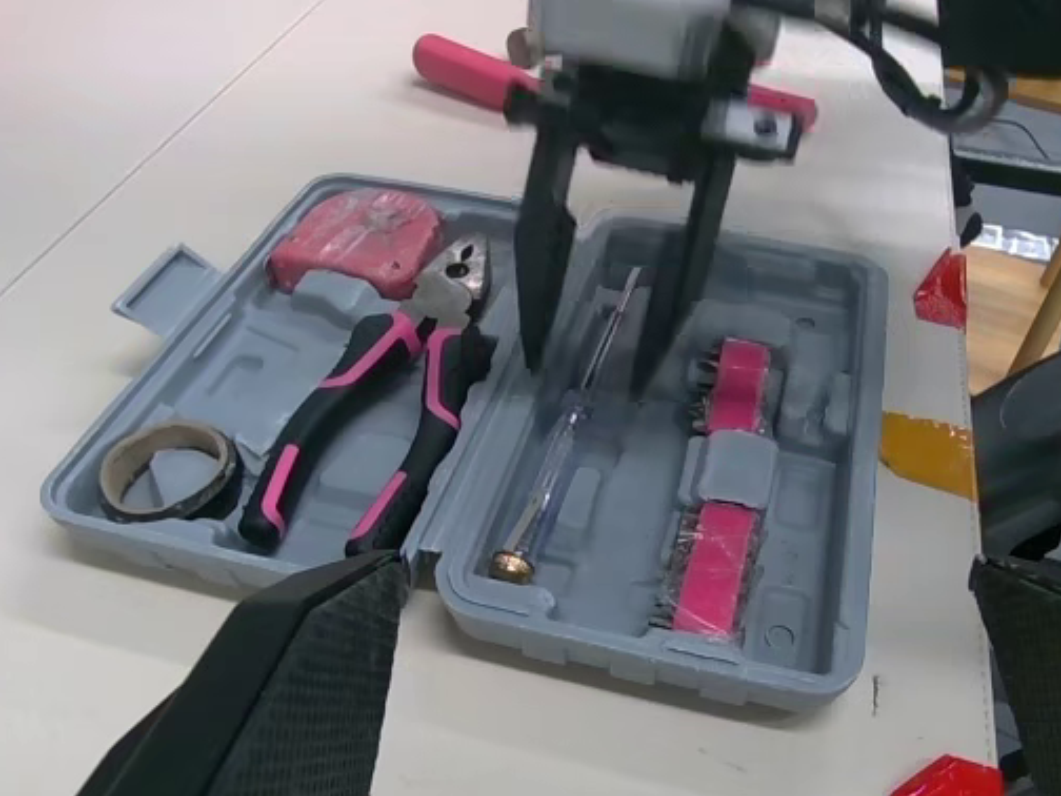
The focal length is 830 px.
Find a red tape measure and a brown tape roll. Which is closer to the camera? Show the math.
Red tape measure: pixel (358, 232), depth ~ 34.0 cm
Brown tape roll: pixel (211, 493), depth ~ 25.5 cm
Depths: 25.5 < 34.0
Answer: brown tape roll
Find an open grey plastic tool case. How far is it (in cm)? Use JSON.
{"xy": [803, 630], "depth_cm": 24.1}
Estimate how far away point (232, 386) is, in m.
0.303
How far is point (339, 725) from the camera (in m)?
0.080
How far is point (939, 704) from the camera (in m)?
0.238
